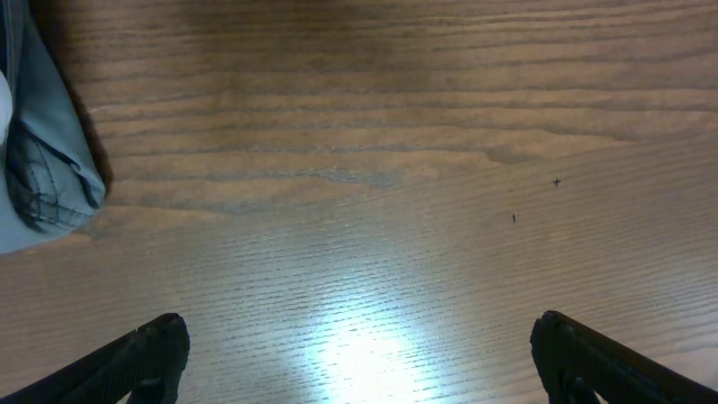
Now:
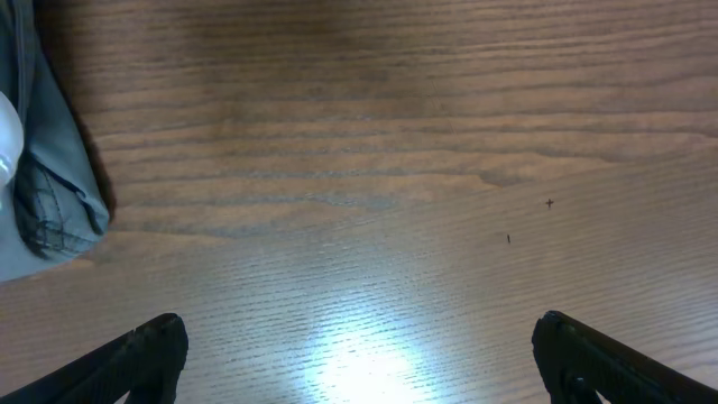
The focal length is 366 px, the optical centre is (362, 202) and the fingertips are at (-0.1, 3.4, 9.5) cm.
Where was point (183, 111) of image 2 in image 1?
[180, 82]
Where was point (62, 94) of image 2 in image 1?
[54, 63]
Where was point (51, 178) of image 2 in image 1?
[44, 150]
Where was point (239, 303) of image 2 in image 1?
[239, 280]
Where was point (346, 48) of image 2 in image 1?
[350, 18]
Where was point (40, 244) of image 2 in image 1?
[35, 216]
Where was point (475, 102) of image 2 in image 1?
[482, 76]
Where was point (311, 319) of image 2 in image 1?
[312, 297]
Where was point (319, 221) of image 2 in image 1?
[320, 198]
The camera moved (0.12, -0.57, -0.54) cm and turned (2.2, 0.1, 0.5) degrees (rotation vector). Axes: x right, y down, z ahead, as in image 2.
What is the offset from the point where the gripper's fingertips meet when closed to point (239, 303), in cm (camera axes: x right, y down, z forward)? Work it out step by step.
Same point in image 1: (239, 280)
Lens distortion: small
Without the rotation = (239, 280) rotated by (-2.2, -0.1, -0.5) degrees = (238, 296)
Disparity in y = 296 − 303 = -7 px, too small to triangulate
Depth ≈ 22.5 cm
Right of the camera = (x − centre x) × depth ÷ focal length = (239 − 362) × 22.5 ÷ 366 = -7.6 cm
Down from the camera = (y − centre y) × depth ÷ focal length = (303 − 202) × 22.5 ÷ 366 = 6.2 cm
Offset = (right, down, depth) − fingertips = (-7.6, 6.2, 22.5) − (-0.1, 3.4, 9.5) = (-7.5, 2.8, 13.0) cm
Between the fingers? no
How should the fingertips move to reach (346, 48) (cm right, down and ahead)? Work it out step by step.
Same point in image 1: (350, 18)
Lens distortion: small
Without the rotation = (350, 18) rotated by (-2.2, -0.1, -0.5) degrees = (348, 35)
Disparity in y = 35 − 48 = -13 px
Pixels from centre = 35 − 202 = -167 px
Depth = (focal length × move down − pixels from centre × move ahead) ÷ disparity = (366 × (-0.57) − (-167) × (-0.54)) ÷ (-13) = (-208.62 − 90.18) ÷ (-13) = -298.8 ÷ (-13) = 23.0 cm
Right of the camera = (x − centre x) × depth ÷ focal length = (346 − 362) × 23.0 ÷ 366 = -1.0 cm
Down from the camera = (y − centre y) × depth ÷ focal length = (48 − 202) × 23.0 ÷ 366 = -9.7 cm
Offset = (right, down, depth) − fingertips = (-1.0, -9.7, 23.0) − (-0.1, 3.4, 9.5) = (-0.9, -13.1, 13.5) cm
Between the fingers? no
